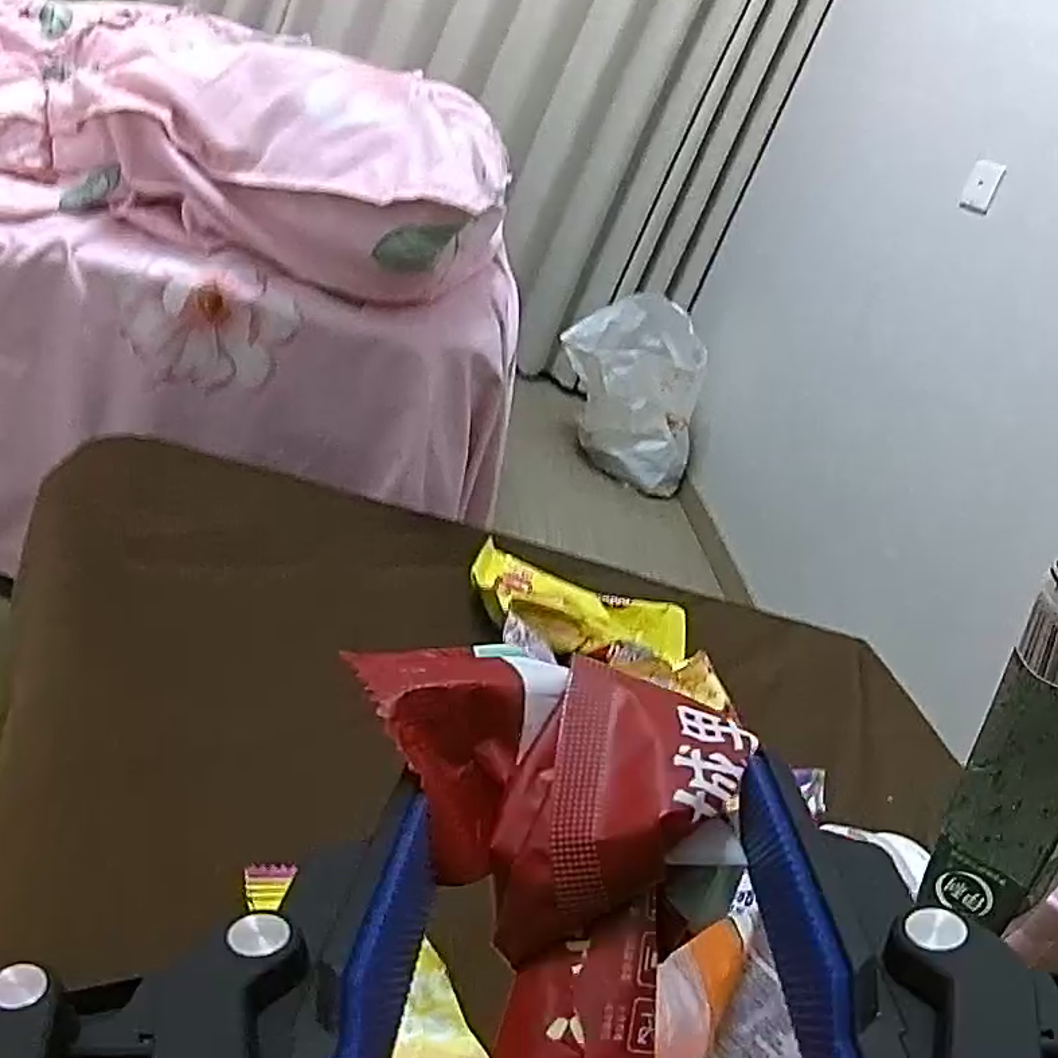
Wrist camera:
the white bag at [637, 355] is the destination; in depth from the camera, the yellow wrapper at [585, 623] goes farther
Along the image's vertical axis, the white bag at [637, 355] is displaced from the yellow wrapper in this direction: up.
